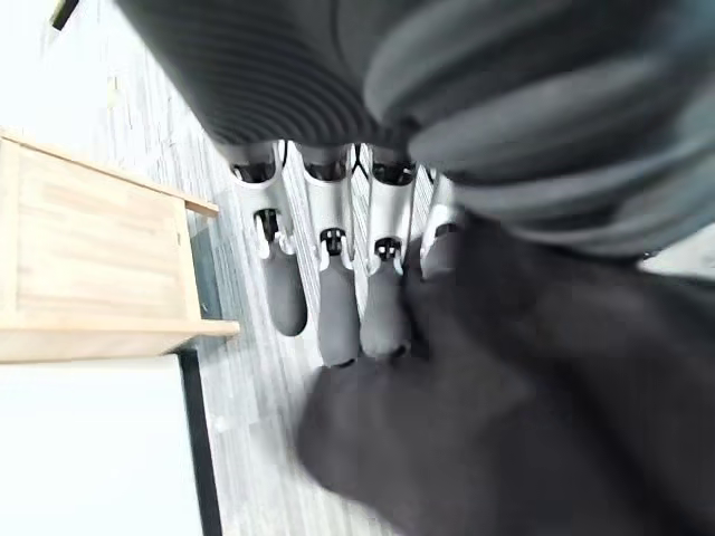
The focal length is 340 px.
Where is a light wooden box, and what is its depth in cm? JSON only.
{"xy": [97, 279], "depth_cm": 65.7}
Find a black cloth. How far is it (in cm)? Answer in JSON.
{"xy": [547, 407], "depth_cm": 8.7}
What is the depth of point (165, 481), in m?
0.815
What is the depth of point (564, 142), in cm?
5.7
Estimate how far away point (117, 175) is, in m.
0.744
